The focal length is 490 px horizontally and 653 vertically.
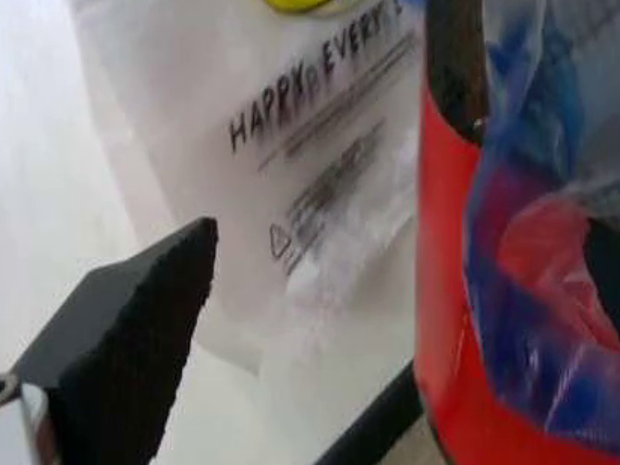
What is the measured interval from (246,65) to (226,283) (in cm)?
10.4

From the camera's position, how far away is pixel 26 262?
1.145ft

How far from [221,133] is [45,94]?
0.396 ft

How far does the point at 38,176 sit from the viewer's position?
0.342 m

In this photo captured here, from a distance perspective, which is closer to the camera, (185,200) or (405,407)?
(185,200)

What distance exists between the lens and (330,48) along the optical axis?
0.352m

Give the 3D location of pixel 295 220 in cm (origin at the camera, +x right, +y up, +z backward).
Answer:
(-0.9, 0.6, -34.6)

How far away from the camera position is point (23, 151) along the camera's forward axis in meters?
0.336

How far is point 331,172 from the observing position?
0.365 metres

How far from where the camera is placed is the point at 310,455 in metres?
0.480

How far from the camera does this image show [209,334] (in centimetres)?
30.5

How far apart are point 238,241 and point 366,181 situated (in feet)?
0.386

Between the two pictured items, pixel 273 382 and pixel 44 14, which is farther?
pixel 273 382

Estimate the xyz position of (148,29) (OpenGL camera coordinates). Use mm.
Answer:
(-87, 83, -278)

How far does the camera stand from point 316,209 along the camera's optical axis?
358mm

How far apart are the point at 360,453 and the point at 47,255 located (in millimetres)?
314

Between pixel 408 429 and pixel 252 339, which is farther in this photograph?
pixel 408 429

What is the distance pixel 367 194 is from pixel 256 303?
119mm

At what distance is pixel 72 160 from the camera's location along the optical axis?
348 millimetres

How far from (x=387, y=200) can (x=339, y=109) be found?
7.4 cm

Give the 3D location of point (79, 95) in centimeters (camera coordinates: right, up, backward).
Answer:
(-15.2, 6.8, -34.3)
